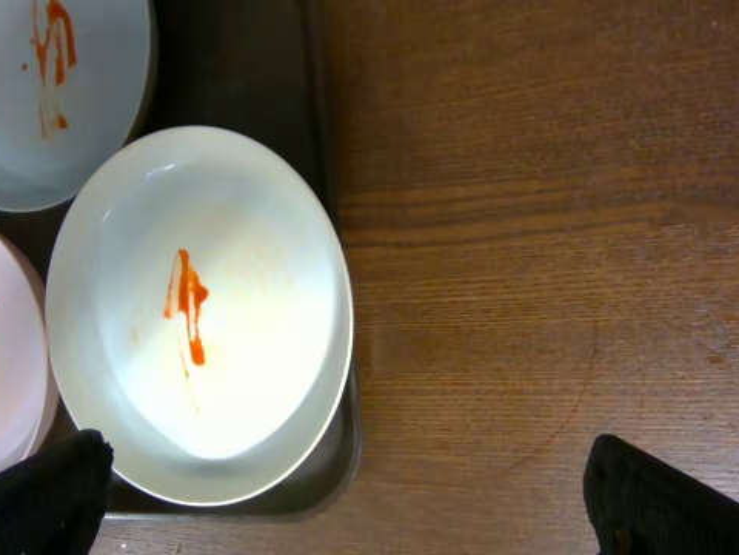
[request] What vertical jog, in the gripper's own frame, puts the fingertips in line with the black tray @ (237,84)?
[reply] Up 53 mm.
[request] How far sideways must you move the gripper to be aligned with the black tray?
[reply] Left 61 mm.
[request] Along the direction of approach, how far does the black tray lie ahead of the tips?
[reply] 222 mm.
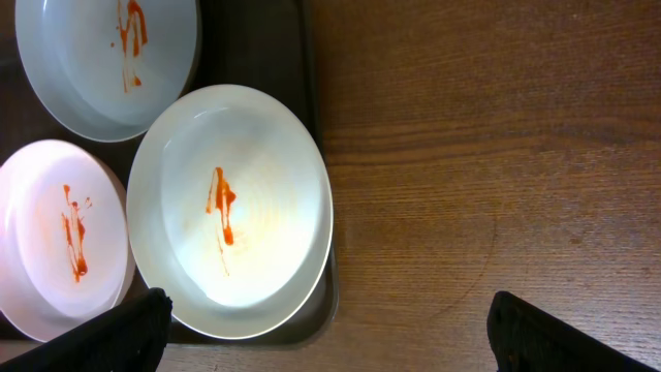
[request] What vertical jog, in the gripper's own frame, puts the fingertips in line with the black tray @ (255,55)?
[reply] Up 54 mm.
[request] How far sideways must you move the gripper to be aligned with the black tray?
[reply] Left 61 mm.
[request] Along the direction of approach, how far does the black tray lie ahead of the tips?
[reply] 222 mm.
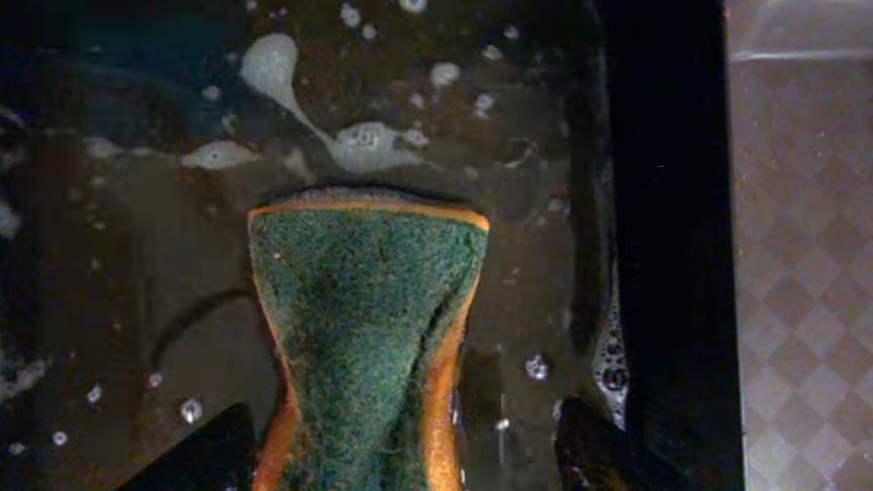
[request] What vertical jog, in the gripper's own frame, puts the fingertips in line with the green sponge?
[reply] Up 31 mm.
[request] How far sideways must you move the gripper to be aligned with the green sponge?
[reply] Left 7 mm.
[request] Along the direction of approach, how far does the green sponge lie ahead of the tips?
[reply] 14 mm.
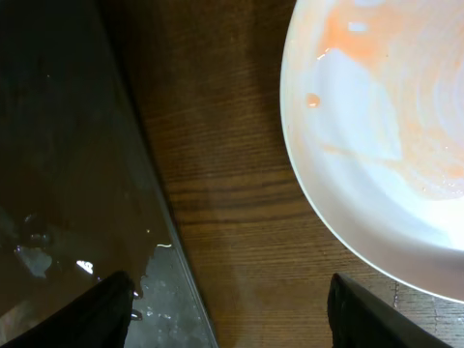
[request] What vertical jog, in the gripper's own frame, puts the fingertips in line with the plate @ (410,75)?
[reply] Up 54 mm.
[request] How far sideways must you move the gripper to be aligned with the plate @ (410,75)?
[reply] Right 77 mm.
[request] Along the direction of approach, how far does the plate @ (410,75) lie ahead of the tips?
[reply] 65 mm.
